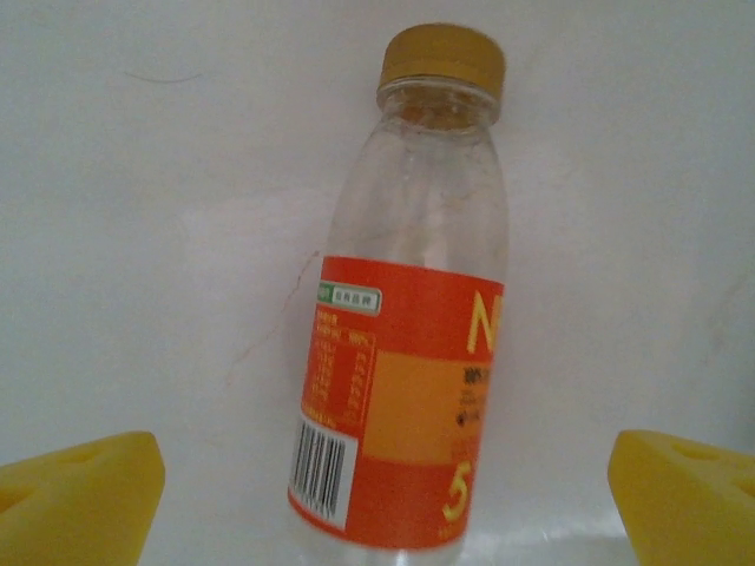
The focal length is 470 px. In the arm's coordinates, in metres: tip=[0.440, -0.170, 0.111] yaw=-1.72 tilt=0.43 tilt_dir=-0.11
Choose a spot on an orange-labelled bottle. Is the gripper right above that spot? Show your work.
Orange-labelled bottle: pixel (407, 390)
Going straight down, the gripper lands at: (387, 412)
Offset right in the image ≈ 0.005 m
Offset up in the image ≈ 0.006 m
Image right, in the arm's axes = (cos(yaw), sin(yaw)) = (cos(-1.72), sin(-1.72)) = (-0.149, -0.989)
Image up, in the arm's axes = (-sin(yaw), cos(yaw)) = (0.989, -0.149)
Move = offset right × image right + offset up × image up = 0.005 × (-0.149, -0.989) + 0.006 × (0.989, -0.149) = (0.005, -0.006) m
Target = tip + move = (0.440, -0.170) + (0.005, -0.006) = (0.445, -0.176) m
Distance to move = √(0.005² + (-0.006)²) = 0.008 m
Lined up (within 0.02 m)? 0.008 < 0.02, so yes
